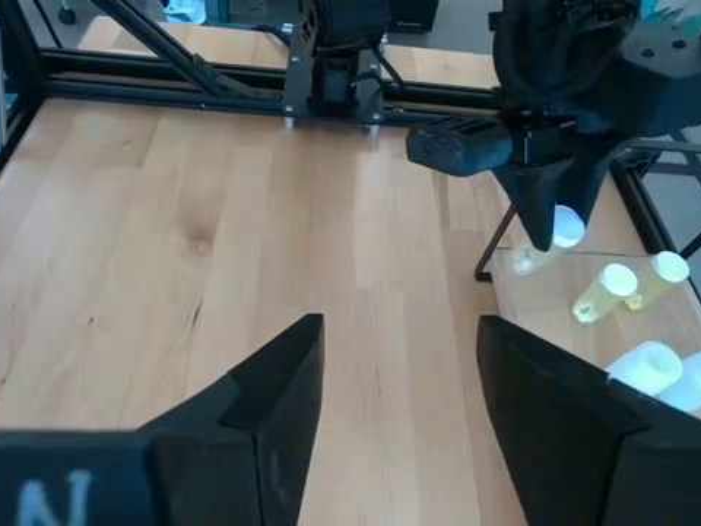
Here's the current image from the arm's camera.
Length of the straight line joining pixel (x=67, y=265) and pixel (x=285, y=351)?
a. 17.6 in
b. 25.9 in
a
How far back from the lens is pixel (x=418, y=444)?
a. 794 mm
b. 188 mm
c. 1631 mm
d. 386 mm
d
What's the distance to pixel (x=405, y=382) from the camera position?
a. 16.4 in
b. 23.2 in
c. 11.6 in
a
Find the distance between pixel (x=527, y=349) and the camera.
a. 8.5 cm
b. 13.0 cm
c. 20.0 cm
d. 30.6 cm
a
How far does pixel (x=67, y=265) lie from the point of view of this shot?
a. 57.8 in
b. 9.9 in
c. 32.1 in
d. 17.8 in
d
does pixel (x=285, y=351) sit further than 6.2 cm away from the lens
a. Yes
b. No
a
